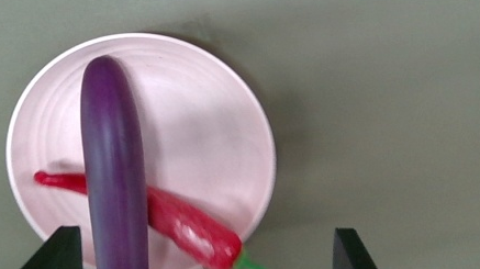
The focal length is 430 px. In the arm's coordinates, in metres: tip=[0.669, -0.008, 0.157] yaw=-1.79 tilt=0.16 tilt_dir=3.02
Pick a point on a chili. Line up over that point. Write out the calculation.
Chili: at (194, 230)
Spot straight below the gripper: (218, 106)
Gap right in the picture ~ -0.020 m
Gap up in the picture ~ -0.089 m
Picture right, in the arm's axes = (cos(yaw), sin(yaw)) = (cos(-1.79), sin(-1.79)) = (-0.217, -0.976)
Picture up, in the arm's axes = (-sin(yaw), cos(yaw)) = (0.976, -0.217)
Move = gap right * picture right + gap up * picture up = -0.020 * (-0.217, -0.976) + (-0.089) * (0.976, -0.217) = (-0.083, 0.039) m
Goal = tip + move = (0.669, -0.008) + (-0.083, 0.039) = (0.586, 0.031) m
Distance to move = sqrt((-0.083)**2 + 0.039**2) = 0.092 m
Already lined up (within 0.02 m)? 0.092 >= 0.02, so no
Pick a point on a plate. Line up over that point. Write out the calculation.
Plate: at (211, 126)
Spot straight below the gripper: (218, 106)
Gap right in the picture ~ -0.006 m
Gap up in the picture ~ -0.018 m
Picture right, in the arm's axes = (cos(yaw), sin(yaw)) = (cos(-1.79), sin(-1.79)) = (-0.217, -0.976)
Picture up, in the arm's axes = (-sin(yaw), cos(yaw)) = (0.976, -0.217)
Move = gap right * picture right + gap up * picture up = -0.006 * (-0.217, -0.976) + (-0.018) * (0.976, -0.217) = (-0.016, 0.010) m
Goal = tip + move = (0.669, -0.008) + (-0.016, 0.010) = (0.653, 0.002) m
Distance to move = sqrt((-0.016)**2 + 0.010**2) = 0.019 m
Already lined up (within 0.02 m)? 0.019 < 0.02, so yes
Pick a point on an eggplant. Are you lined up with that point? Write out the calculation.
Eggplant: at (114, 171)
Spot straight below the gripper: (218, 106)
Gap right in the picture ~ -0.068 m
Gap up in the picture ~ -0.029 m
Picture right, in the arm's axes = (cos(yaw), sin(yaw)) = (cos(-1.79), sin(-1.79)) = (-0.217, -0.976)
Picture up, in the arm's axes = (-sin(yaw), cos(yaw)) = (0.976, -0.217)
Move = gap right * picture right + gap up * picture up = -0.068 * (-0.217, -0.976) + (-0.029) * (0.976, -0.217) = (-0.014, 0.073) m
Goal = tip + move = (0.669, -0.008) + (-0.014, 0.073) = (0.655, 0.065) m
Distance to move = sqrt((-0.014)**2 + 0.073**2) = 0.074 m
Lined up (within 0.02 m)? 0.074 >= 0.02, so no
